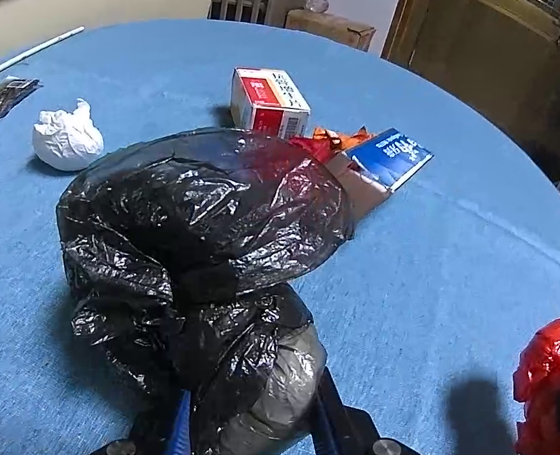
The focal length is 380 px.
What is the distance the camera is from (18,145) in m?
0.272

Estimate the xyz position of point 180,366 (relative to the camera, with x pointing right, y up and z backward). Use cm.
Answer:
(-2.8, -3.9, -10.0)

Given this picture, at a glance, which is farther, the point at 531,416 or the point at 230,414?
the point at 531,416

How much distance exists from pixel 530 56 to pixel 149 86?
8.439 ft

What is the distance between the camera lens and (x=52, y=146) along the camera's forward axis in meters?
0.232

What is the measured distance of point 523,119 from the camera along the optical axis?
219.7 centimetres

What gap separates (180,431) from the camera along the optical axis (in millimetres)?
81

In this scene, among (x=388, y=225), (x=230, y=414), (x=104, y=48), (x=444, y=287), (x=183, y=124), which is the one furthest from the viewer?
(x=104, y=48)

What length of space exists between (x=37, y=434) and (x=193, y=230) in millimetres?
125

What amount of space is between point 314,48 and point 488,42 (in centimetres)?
214.5

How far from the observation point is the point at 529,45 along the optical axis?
1.892 m

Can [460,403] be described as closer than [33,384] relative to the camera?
No

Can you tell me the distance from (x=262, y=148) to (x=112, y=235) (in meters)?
0.050

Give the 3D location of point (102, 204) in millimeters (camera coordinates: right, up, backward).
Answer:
(-48, 7, -96)

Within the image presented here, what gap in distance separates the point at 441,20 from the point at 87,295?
2.673 metres

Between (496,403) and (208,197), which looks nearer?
(208,197)

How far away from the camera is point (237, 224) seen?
0.318 ft

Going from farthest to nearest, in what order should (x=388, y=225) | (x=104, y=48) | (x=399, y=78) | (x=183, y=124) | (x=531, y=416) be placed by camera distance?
(x=399, y=78) > (x=104, y=48) > (x=183, y=124) > (x=388, y=225) > (x=531, y=416)

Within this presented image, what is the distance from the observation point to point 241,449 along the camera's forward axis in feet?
0.311

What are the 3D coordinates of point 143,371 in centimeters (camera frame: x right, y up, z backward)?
(-4.2, -4.4, -10.8)

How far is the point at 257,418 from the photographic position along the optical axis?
0.308ft

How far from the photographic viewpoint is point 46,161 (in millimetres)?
242

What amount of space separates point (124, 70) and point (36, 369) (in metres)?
0.379
